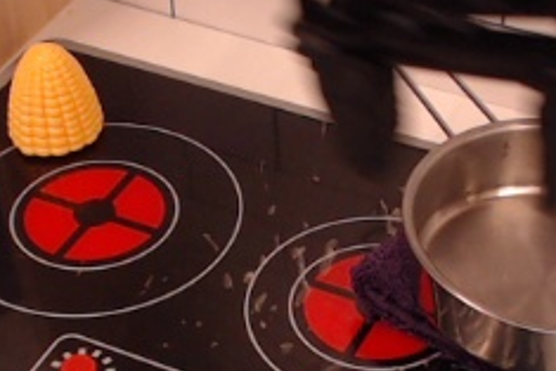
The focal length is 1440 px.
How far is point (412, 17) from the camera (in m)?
0.395
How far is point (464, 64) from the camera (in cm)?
38.9
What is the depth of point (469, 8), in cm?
36.5
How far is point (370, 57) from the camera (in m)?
0.401
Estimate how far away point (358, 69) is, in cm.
39.7
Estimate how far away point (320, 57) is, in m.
0.395
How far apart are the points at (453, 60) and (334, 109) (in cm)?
3.9
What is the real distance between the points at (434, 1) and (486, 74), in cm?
3.0
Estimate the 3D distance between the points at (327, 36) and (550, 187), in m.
0.074
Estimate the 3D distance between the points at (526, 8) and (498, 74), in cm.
2.8
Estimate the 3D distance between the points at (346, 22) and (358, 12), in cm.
0.8
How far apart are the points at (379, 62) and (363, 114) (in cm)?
1.6
